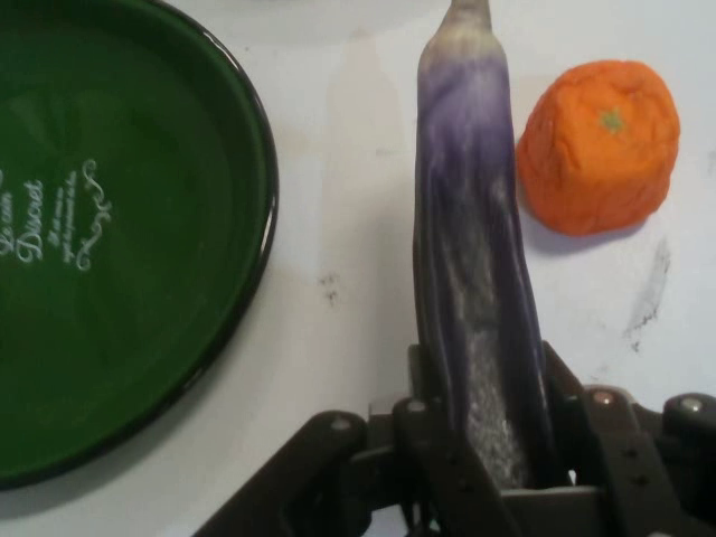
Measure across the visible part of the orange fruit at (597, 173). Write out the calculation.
Real size ≈ 7.0 cm
Endpoints: (597, 60), (597, 235)
Size in the image = 235 - 60 = 175 px
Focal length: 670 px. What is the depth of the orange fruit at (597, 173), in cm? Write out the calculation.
Depth = focal length · real size / size in the image = 670 · 7.0 / 175 = 26.8 cm
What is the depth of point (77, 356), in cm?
28.0
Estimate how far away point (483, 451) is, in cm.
15.5
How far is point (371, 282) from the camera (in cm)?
28.8
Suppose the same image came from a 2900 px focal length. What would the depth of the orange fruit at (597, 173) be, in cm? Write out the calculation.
Depth = focal length · real size / size in the image = 2900 · 7.0 / 175 = 116.0 cm
